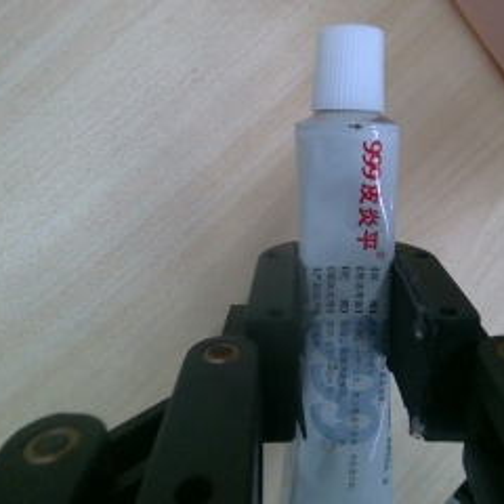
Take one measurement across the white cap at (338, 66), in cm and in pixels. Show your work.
Actual size ~ 1.4 cm
Edge pixels: (315, 66), (382, 68)
Apparent size = sqrt((382 - 315)**2 + (68 - 66)**2) = 67 px
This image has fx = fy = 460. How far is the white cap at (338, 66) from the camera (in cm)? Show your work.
Depth = focal length * actual size / apparent size = 460 * 1.4 / 67 = 9.6 cm
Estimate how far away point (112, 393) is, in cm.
13.8
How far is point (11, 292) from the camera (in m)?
0.129
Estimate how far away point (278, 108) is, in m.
0.144
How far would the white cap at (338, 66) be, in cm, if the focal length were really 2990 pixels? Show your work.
Depth = focal length * actual size / apparent size = 2990 * 1.4 / 67 = 62.5 cm
